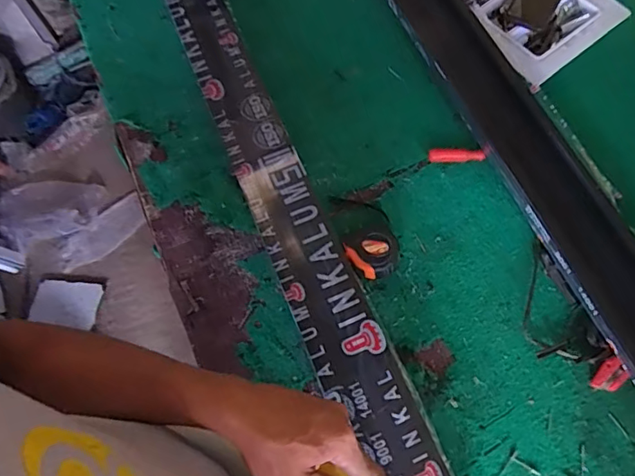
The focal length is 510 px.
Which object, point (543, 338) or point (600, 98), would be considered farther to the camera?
point (600, 98)

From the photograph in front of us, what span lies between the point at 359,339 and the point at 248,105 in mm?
423

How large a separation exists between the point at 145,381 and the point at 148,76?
0.71 metres

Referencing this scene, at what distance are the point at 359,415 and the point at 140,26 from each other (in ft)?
2.62

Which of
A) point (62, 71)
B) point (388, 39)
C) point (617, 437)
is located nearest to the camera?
point (617, 437)

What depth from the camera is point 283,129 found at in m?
0.83

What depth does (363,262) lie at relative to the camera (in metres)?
0.75

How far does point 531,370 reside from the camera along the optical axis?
0.69m

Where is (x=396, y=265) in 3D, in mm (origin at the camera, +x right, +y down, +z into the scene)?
(120, 42, 759)

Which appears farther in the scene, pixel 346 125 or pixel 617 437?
pixel 346 125

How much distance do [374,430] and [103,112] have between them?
52.92 inches

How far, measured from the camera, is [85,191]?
155.5 cm

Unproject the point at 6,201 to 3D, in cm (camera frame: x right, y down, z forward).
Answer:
(-84.0, -9.6, 150.6)

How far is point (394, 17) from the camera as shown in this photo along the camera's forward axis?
0.91m

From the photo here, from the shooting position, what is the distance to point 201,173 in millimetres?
862

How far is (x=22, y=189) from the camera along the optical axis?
59.93 inches

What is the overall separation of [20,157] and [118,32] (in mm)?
760

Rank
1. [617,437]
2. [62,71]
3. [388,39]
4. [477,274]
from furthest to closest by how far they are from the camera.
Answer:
[62,71]
[388,39]
[477,274]
[617,437]

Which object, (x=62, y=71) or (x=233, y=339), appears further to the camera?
(x=62, y=71)

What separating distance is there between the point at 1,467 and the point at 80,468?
0.04 metres

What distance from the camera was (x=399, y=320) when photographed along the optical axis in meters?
0.74

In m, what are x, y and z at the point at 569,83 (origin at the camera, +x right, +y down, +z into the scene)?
(0.437, -0.267, 0.859)

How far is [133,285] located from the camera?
1.46 m
